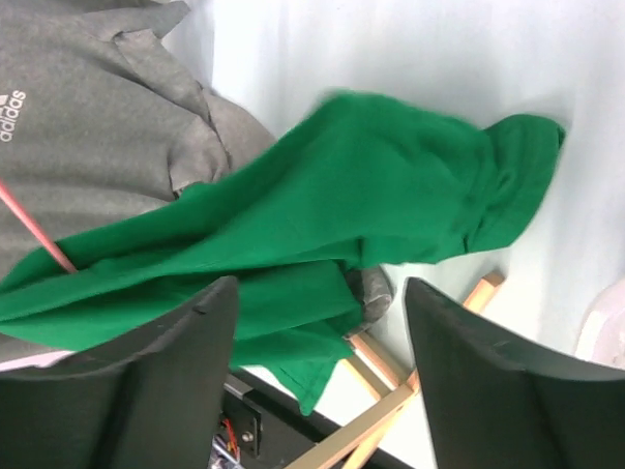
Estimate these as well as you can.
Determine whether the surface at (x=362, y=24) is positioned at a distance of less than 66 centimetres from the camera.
yes
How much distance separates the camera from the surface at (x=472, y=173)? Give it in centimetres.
27.9 centimetres
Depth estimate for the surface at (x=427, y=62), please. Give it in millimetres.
330 millimetres
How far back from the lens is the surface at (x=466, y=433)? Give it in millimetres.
85 millimetres
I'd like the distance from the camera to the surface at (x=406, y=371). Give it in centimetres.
37.7 centimetres
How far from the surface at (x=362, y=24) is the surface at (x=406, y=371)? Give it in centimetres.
32.5 centimetres
